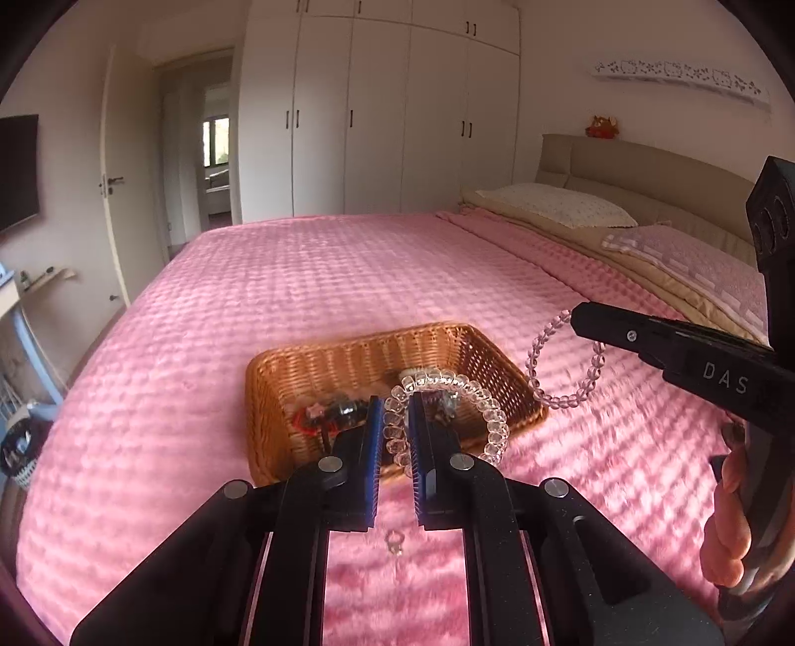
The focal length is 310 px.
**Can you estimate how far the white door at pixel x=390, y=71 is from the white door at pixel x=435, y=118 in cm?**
47.9

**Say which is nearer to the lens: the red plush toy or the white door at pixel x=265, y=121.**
red plush toy

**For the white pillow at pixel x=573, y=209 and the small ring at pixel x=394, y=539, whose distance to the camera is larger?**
white pillow

